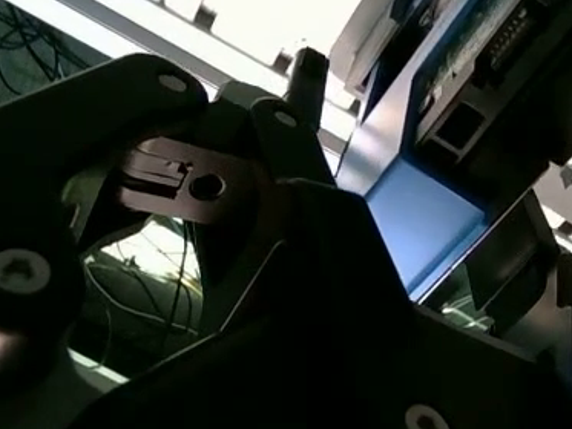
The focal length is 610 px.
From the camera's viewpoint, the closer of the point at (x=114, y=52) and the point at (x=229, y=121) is the point at (x=229, y=121).
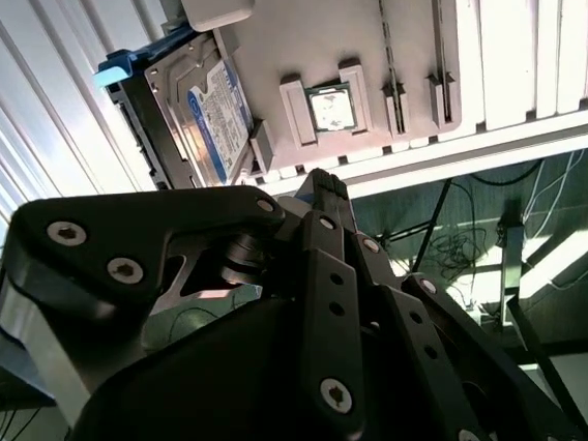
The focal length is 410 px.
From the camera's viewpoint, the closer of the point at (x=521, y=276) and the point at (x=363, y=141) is the point at (x=363, y=141).
